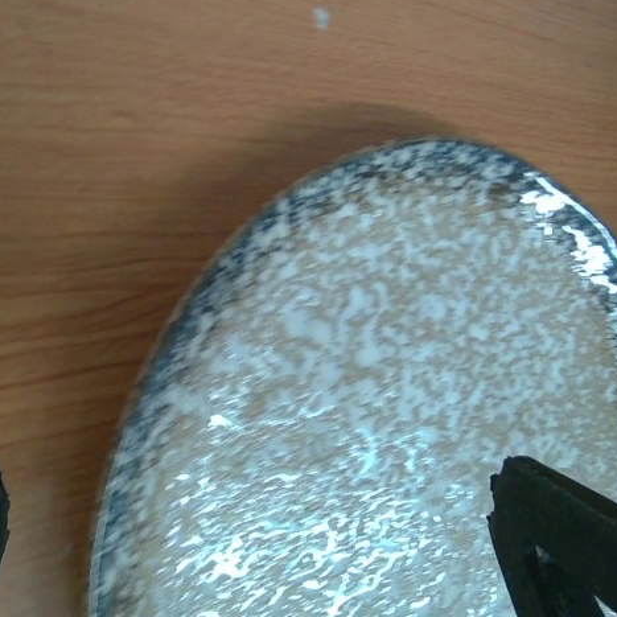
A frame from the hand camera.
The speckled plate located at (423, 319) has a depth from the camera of 188 millimetres.
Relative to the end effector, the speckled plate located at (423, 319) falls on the right.
